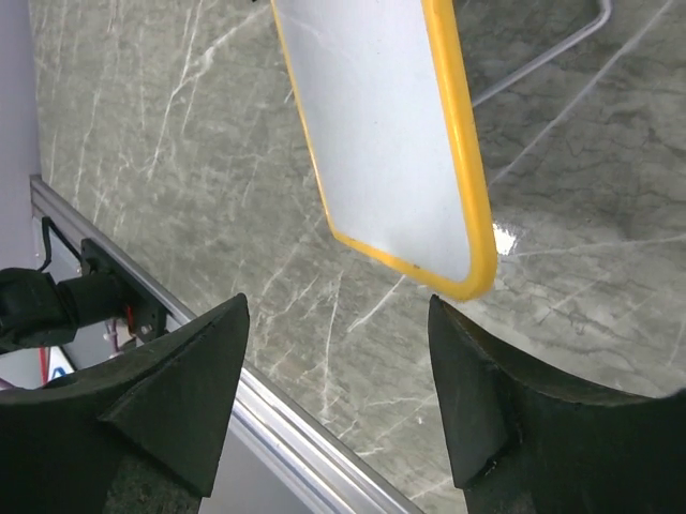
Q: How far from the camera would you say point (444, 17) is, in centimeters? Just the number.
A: 11.4
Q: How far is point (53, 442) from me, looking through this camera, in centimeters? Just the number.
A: 5.5
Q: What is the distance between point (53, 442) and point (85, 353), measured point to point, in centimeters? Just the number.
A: 76.3
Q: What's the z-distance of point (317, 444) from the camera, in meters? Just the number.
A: 0.382
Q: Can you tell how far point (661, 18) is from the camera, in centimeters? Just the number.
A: 18.1
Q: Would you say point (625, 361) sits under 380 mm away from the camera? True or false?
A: True.
